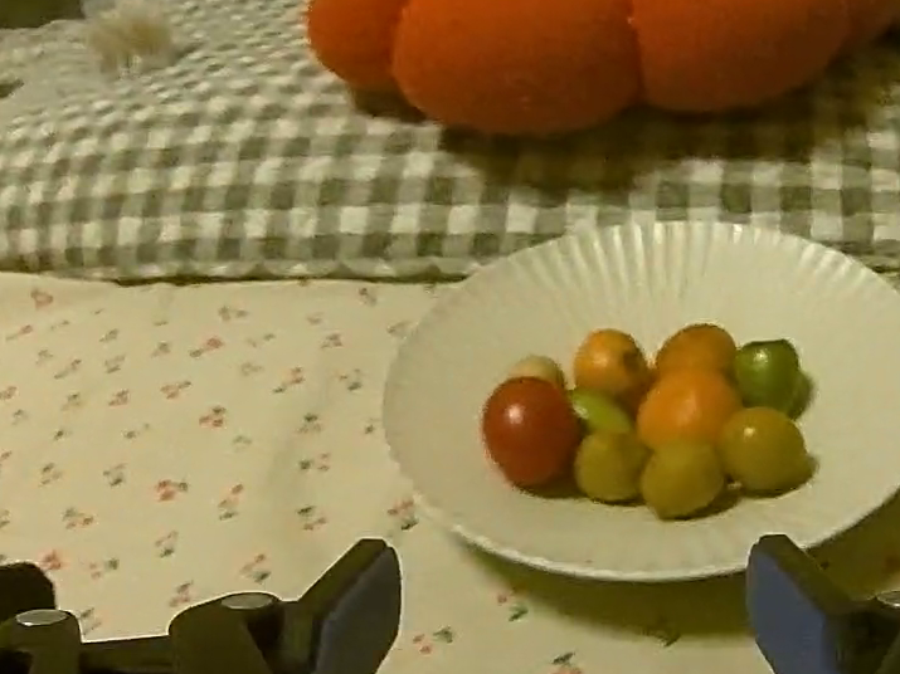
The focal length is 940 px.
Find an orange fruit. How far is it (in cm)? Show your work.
Location: (689, 408)
Edge pixels: (637, 411), (738, 402)
Apparent size = √((738 − 637)² + (411 − 402)²) = 101 px
Physical size ≈ 3.7 cm
Distance = focal length × physical size ÷ apparent size = 940 × 3.7 ÷ 101 = 34.4 cm
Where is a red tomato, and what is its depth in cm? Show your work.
Location: (531, 429)
Edge pixels: (511, 378), (548, 486)
Apparent size = √((548 − 511)² + (486 − 378)²) = 114 px
Physical size ≈ 4.1 cm
Distance = focal length × physical size ÷ apparent size = 940 × 4.1 ÷ 114 = 33.8 cm
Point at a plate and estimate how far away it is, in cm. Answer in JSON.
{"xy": [877, 458], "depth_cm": 31.0}
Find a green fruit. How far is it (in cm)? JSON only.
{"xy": [767, 372], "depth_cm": 35.1}
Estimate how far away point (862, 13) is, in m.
0.486
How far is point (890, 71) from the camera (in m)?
0.556
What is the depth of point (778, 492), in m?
0.321
